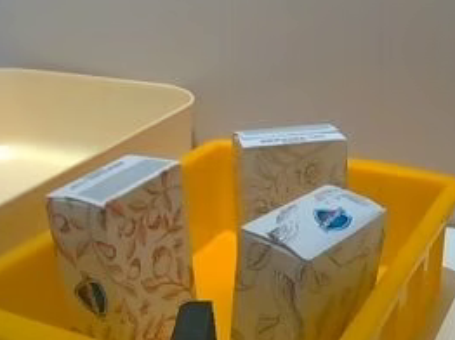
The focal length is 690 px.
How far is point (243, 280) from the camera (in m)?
0.28
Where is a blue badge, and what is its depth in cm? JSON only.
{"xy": [332, 217], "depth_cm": 28.6}
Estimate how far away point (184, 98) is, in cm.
57.0
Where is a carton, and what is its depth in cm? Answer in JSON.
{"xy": [308, 257], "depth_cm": 26.1}
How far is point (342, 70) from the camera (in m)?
0.52
